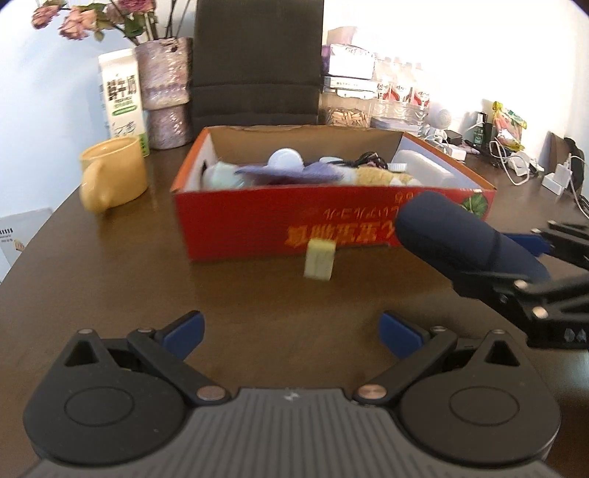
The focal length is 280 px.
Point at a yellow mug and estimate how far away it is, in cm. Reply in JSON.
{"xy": [110, 177], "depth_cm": 29.1}
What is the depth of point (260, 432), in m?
0.046
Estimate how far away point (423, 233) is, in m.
0.156
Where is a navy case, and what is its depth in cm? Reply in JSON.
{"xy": [459, 237], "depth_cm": 14.6}
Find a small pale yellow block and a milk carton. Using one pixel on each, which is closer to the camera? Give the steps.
Small pale yellow block: at (320, 259), depth ≈ 21.7 cm
Milk carton: at (123, 96), depth ≈ 38.7 cm
Comparison: 21.7 < 38.7
Closer to the camera: small pale yellow block
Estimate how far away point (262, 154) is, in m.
0.408
